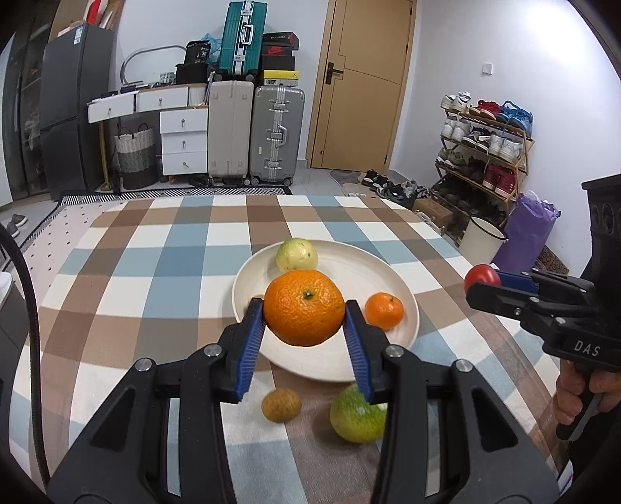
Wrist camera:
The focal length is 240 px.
Q: Is the surface at x=304, y=90 located more distant from the camera compared to the surface at x=248, y=297?
A: yes
Q: Which sits in front relative to the camera, the checked tablecloth near x=155, y=271 or the surface at x=292, y=127?
A: the checked tablecloth near x=155, y=271
Q: Tell me the distance between the camera and the surface at x=291, y=79.
A: approx. 1.62 m
Q: Find the depth of the surface at x=347, y=80.
A: approx. 2.13 m
Q: Compute the depth of the surface at x=403, y=160 in camera coordinates.
A: approx. 2.61 m
